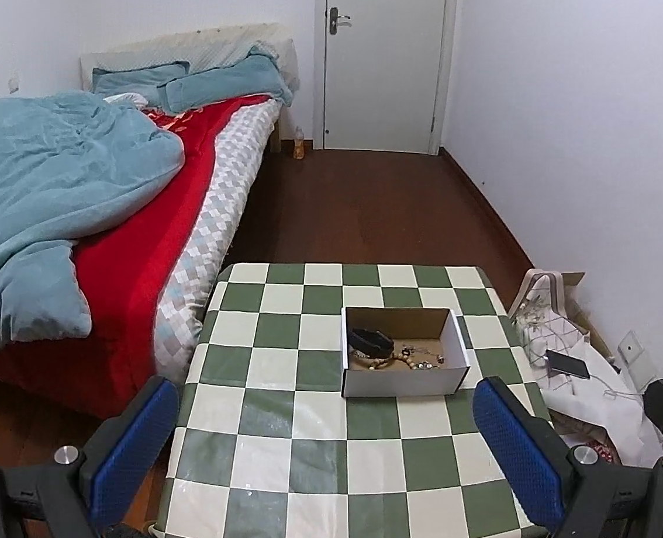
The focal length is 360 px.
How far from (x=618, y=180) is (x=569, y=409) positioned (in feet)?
2.377

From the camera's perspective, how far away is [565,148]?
3.658 feet

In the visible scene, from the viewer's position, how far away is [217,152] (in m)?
1.177

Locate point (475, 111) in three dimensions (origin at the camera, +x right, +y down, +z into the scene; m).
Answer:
(0.872, -0.953, 1.905)

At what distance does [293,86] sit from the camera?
2201 mm

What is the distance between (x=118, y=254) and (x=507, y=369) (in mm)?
792

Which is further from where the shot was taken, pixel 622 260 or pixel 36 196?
pixel 622 260

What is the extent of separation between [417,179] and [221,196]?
1.574m

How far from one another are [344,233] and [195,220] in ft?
3.058

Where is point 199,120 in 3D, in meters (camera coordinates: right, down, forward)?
(-0.621, -0.706, 1.509)

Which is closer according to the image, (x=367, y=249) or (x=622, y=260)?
(x=622, y=260)

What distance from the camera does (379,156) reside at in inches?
98.28

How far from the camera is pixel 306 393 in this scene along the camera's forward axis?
515 mm

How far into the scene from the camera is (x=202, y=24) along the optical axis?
188.3 cm

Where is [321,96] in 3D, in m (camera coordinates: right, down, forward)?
(-0.066, -1.198, 2.291)

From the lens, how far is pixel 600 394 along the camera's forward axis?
0.714 metres

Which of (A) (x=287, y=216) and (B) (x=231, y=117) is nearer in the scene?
(B) (x=231, y=117)

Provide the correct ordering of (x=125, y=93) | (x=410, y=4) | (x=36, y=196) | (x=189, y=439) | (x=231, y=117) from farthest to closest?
1. (x=410, y=4)
2. (x=125, y=93)
3. (x=231, y=117)
4. (x=36, y=196)
5. (x=189, y=439)

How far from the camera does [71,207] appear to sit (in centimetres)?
63.1

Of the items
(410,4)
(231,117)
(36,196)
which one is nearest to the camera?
(36,196)

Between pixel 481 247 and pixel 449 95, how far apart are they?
1304mm

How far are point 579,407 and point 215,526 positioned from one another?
838 mm

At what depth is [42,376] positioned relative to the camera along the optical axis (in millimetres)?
599
